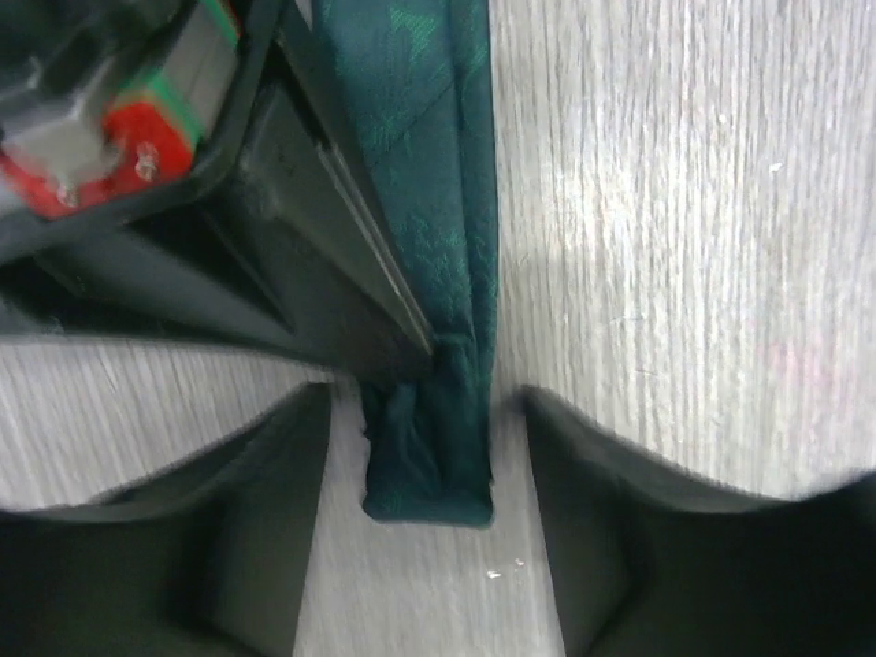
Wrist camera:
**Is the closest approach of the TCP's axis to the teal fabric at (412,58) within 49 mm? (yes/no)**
no

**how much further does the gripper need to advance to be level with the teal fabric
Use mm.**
45 mm

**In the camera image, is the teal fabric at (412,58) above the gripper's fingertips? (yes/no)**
yes

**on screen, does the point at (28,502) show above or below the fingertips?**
below

